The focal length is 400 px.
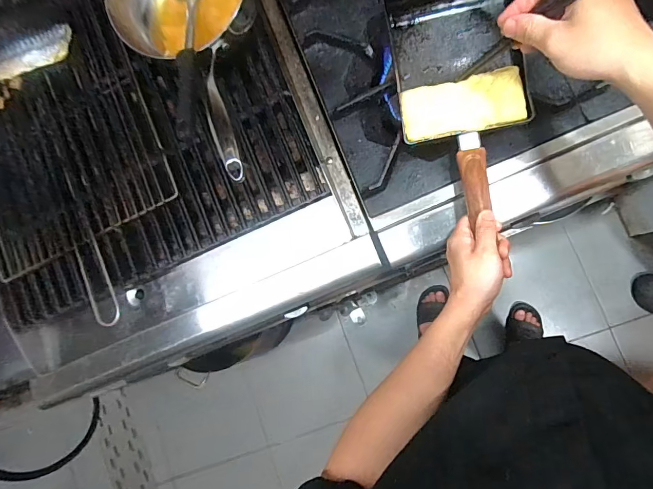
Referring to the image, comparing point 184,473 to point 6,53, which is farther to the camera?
point 184,473

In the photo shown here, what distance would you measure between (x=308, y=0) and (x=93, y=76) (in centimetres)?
35.3

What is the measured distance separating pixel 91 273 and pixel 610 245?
133.6 cm

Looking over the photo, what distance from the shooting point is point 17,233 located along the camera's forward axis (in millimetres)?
672

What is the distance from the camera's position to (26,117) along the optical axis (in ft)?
2.25

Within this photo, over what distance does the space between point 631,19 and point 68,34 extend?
74.4 centimetres

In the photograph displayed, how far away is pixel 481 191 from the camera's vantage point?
0.44m

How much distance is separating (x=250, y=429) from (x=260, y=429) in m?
0.04

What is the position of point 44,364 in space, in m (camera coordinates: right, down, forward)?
(-0.463, 0.200, 0.726)

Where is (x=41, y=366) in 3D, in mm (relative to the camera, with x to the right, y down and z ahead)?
(-469, 204, 726)

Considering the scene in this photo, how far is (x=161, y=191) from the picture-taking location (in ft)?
2.03

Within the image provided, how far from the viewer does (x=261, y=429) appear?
1.53 m

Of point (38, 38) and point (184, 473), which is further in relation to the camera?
point (184, 473)

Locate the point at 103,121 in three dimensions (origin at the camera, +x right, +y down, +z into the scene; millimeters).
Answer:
(-332, -188, 648)

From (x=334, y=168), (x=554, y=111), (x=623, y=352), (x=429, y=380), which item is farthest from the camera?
(x=623, y=352)

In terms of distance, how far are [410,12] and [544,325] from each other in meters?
1.08

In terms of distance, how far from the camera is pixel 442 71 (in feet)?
1.62

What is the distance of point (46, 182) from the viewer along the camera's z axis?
67.4cm

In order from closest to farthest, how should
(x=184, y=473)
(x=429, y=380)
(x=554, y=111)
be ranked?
(x=429, y=380) → (x=554, y=111) → (x=184, y=473)

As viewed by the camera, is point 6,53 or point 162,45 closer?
point 162,45

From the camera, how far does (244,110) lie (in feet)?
1.97

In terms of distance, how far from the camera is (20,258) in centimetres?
67.2

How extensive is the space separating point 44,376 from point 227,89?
56.6 cm
